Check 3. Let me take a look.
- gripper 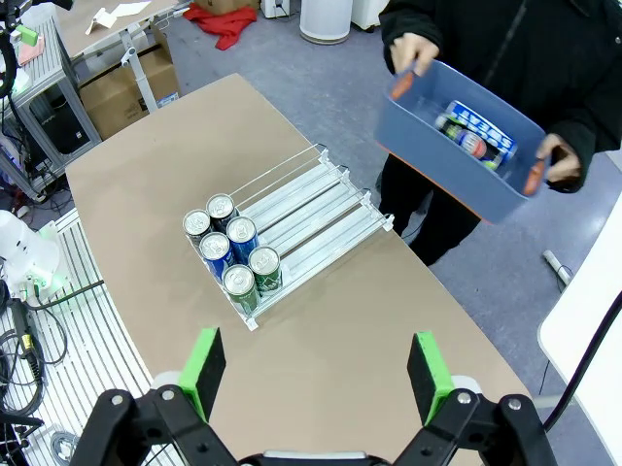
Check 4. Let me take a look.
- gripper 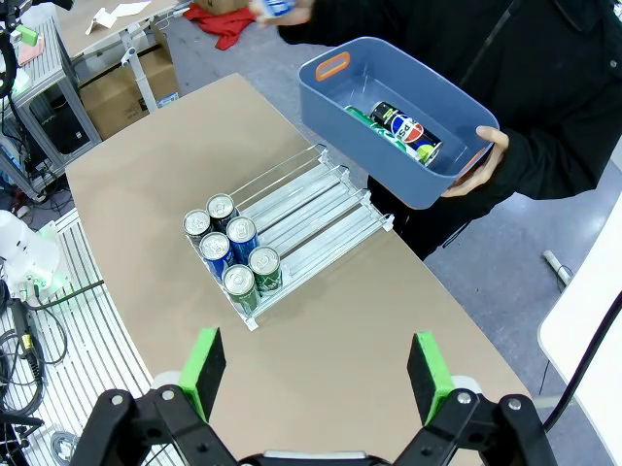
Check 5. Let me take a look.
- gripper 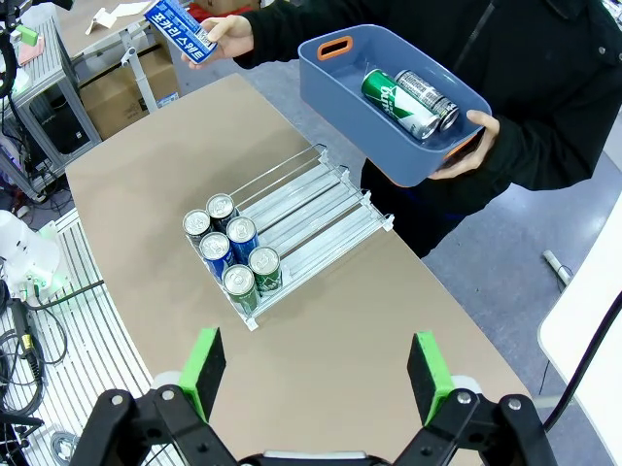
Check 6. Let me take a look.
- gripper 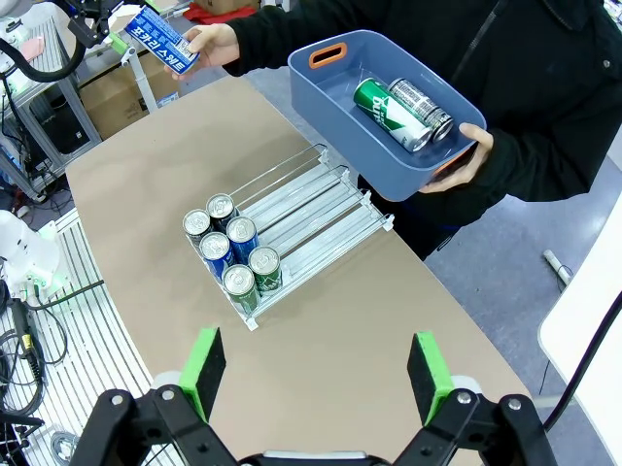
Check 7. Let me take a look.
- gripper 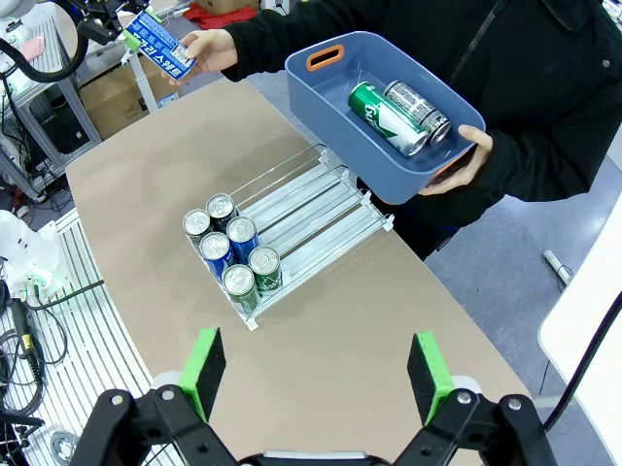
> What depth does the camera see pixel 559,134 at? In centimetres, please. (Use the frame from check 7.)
47.5
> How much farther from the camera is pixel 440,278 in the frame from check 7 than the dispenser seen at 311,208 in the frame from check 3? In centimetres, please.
92.4
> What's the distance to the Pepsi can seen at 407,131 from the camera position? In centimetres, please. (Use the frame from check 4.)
51.1
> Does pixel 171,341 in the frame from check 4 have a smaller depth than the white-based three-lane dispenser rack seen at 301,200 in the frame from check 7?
yep
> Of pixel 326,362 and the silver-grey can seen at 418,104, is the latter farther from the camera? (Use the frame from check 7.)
nope
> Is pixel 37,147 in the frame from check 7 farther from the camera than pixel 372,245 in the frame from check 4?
yep
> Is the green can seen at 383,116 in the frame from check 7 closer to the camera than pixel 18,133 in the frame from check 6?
yep
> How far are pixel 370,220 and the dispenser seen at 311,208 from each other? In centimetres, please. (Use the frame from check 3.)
13.4
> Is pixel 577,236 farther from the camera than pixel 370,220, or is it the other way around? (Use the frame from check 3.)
pixel 577,236
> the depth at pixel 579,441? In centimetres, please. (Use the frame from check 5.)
128.0
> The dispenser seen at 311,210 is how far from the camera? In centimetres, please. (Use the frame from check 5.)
77.2
